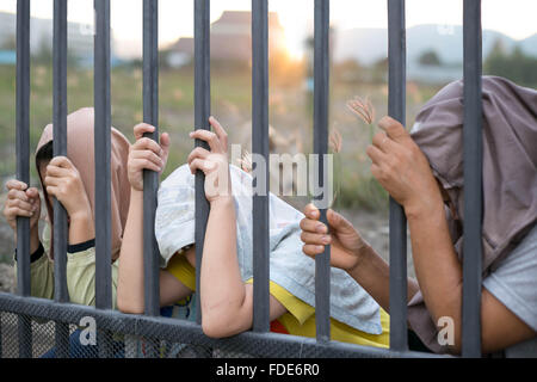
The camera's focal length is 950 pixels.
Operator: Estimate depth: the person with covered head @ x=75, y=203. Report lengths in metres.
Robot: 1.62
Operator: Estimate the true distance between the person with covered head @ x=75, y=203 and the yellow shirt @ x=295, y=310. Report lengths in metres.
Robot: 0.43
